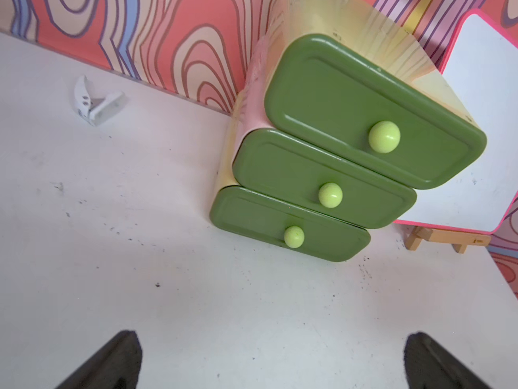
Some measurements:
> Gripper-to-white clip located at (99, 110) alignment offset, please. (in centimetres)
Relative to where the gripper currently aims, the white clip located at (99, 110) lies 21.3 centimetres to the left and 3.1 centimetres up.
> Is the gap between the fingertips and the drawer located at (284, 168) smaller than 41 centimetres? Reply YES or NO.
YES
> i need the depth for the white clip located at (99, 110)
(in centimetres)
The distance between the lens and the white clip located at (99, 110) is 31.5 centimetres.
